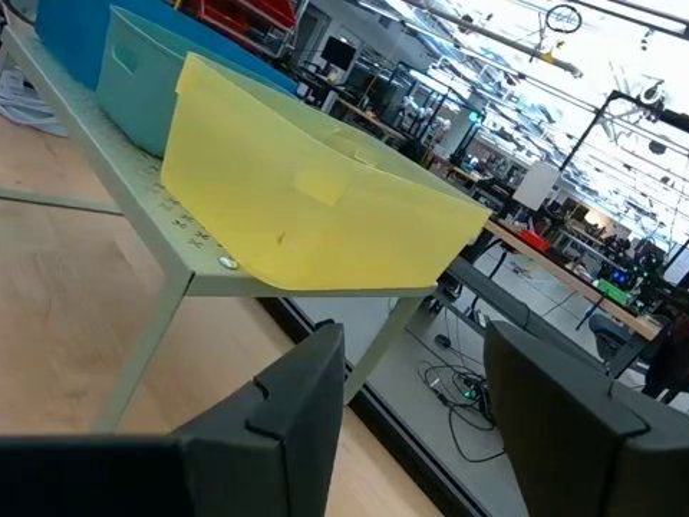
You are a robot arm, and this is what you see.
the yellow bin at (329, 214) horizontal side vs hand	Left
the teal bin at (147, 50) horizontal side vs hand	Left
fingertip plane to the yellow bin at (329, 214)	9.0 centimeters
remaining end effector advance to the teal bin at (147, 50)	18.0 centimeters
